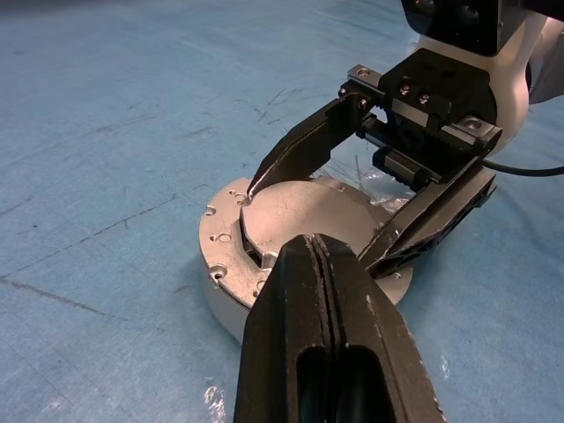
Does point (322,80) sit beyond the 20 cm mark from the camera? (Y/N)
Y
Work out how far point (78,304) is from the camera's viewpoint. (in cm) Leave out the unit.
15
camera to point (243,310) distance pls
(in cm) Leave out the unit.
13
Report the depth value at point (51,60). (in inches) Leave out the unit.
12
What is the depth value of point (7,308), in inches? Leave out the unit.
6
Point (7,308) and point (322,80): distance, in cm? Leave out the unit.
33
